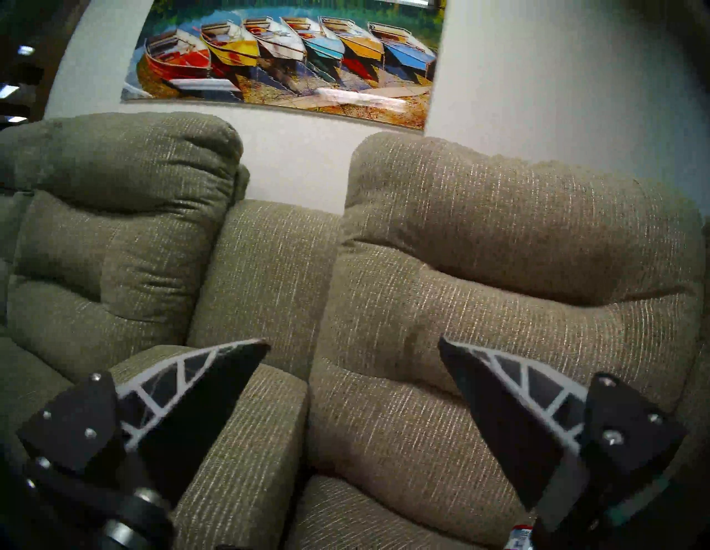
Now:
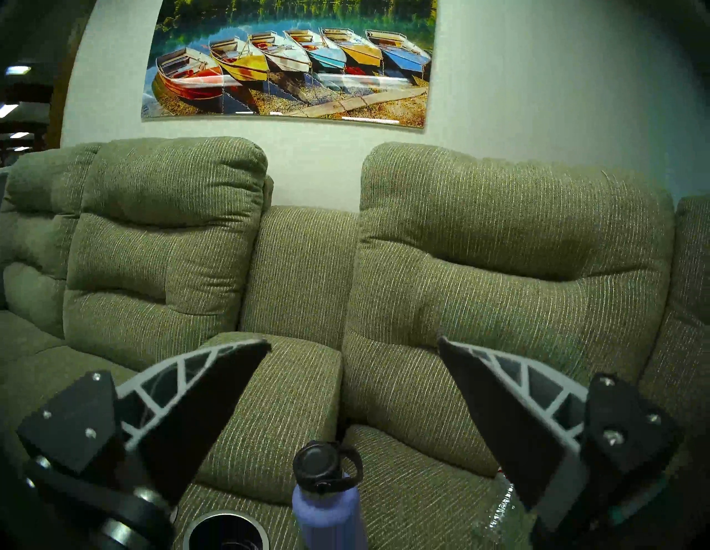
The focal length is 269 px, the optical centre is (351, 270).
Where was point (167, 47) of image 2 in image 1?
[158, 28]
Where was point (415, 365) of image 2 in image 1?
[401, 407]
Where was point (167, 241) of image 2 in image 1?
[111, 226]
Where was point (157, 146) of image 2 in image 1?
[117, 120]
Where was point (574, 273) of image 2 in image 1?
[605, 296]
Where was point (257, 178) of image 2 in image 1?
[226, 164]
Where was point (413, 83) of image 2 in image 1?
[415, 81]
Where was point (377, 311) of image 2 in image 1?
[357, 333]
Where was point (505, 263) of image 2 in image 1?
[522, 281]
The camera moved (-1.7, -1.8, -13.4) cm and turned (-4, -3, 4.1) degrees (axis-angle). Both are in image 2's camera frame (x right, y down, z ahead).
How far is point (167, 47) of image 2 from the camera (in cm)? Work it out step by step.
Match in image 1: (158, 28)
Lens distortion: too large to triangulate
Depth by eye ~ 91.6 cm
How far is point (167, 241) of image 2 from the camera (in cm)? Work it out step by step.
Match in image 1: (111, 226)
Lens distortion: too large to triangulate
Depth by eye ~ 66.2 cm
